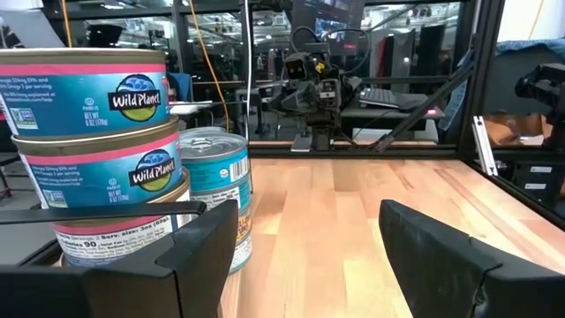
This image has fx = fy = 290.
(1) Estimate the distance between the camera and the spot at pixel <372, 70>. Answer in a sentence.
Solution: Along the camera's viewing axis, the spot at pixel <372, 70> is 245.7 cm out.
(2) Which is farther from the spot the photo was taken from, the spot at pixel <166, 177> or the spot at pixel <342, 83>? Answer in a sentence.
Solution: Of the two, the spot at pixel <166, 177> and the spot at pixel <342, 83>, the farther is the spot at pixel <342, 83>.
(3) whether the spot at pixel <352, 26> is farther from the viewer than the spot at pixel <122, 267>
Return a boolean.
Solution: true
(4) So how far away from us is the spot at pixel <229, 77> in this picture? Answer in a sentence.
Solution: The spot at pixel <229, 77> appears at a camera distance of 260.8 cm.
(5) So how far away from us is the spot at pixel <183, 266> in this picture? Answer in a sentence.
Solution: In this image, the depth of the spot at pixel <183, 266> is roughly 6.1 cm.
